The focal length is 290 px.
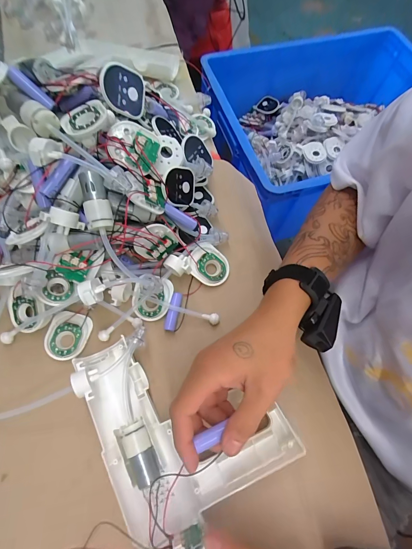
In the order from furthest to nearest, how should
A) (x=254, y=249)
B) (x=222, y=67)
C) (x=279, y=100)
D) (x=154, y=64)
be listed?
(x=279, y=100) > (x=222, y=67) > (x=154, y=64) > (x=254, y=249)

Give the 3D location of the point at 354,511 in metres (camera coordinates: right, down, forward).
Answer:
(0.153, 0.244, 0.298)

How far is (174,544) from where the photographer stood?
254 mm

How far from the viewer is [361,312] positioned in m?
0.38

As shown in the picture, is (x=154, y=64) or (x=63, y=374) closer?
(x=63, y=374)

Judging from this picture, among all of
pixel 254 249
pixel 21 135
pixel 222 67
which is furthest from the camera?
pixel 222 67

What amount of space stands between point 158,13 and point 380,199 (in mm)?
659

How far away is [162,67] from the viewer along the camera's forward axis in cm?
52.2

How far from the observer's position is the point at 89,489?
0.968ft

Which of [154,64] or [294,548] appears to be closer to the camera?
[294,548]

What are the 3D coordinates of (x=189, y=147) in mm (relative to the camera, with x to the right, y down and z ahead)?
(-22, -172, 393)

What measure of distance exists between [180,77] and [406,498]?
778 mm

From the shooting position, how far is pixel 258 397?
244 mm

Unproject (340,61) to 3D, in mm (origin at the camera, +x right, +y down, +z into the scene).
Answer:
(345, -548, 742)

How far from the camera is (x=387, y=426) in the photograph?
36.2 centimetres

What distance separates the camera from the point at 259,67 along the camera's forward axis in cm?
70.6

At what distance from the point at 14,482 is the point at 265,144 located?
0.75m

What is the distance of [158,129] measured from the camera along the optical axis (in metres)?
0.37

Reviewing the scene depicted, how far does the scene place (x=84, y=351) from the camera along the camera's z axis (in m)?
0.35

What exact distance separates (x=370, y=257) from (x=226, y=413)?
262mm

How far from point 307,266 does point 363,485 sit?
244mm

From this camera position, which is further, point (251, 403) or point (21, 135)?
point (21, 135)

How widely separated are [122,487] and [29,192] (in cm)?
32.1
